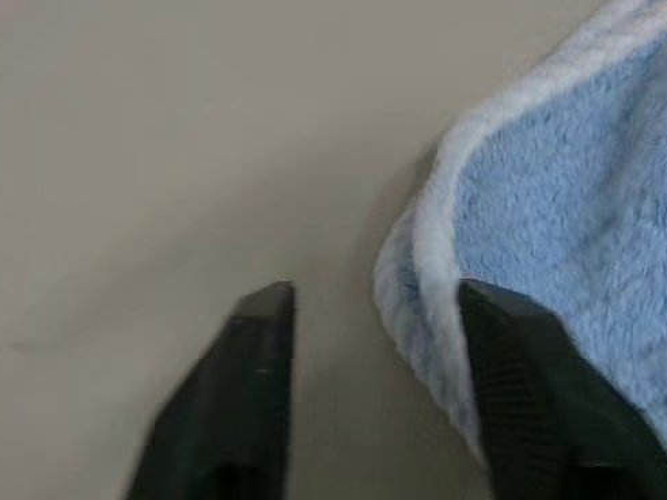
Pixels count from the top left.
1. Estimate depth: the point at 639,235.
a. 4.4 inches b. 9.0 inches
a
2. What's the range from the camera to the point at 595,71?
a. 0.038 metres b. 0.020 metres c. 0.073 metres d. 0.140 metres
d
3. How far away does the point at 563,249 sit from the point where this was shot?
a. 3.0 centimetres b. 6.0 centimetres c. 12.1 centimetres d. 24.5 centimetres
c
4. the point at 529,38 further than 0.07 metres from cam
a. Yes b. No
a
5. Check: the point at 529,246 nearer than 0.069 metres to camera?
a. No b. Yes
a
